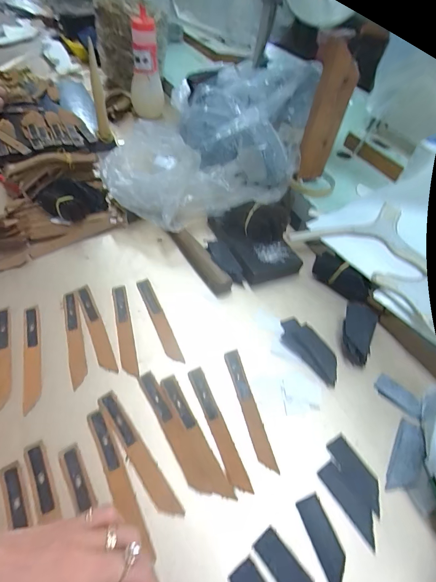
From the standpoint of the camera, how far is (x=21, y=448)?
0.286 metres

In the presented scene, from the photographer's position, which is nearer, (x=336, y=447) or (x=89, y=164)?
(x=336, y=447)

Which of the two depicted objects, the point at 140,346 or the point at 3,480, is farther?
the point at 140,346

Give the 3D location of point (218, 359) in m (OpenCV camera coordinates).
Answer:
(0.001, 0.075, 0.360)

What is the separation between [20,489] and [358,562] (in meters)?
0.277

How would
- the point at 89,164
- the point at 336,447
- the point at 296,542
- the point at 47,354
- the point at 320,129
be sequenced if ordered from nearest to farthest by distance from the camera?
the point at 296,542
the point at 336,447
the point at 47,354
the point at 320,129
the point at 89,164

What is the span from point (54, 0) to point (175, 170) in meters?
1.124

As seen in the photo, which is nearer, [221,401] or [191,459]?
[191,459]

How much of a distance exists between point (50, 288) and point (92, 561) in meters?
0.300

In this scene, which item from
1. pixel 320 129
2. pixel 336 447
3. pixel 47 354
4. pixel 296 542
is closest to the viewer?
pixel 296 542

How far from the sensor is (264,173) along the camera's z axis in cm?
52.2

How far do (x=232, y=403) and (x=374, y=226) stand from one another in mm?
333

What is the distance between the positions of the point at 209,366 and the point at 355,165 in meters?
0.476

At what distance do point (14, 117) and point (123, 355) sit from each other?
1.846ft

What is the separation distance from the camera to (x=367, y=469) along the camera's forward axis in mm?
302

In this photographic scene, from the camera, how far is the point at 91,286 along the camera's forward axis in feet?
1.348

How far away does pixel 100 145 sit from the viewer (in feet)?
1.988

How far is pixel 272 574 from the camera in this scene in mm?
248

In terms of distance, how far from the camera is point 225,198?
0.500 m

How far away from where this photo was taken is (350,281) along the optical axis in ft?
1.431

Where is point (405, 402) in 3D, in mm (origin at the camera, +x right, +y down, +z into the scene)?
(198, 118, 347)

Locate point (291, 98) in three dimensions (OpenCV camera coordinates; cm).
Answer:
(12.1, -31.4, 53.6)

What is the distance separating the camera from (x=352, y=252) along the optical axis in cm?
44.5
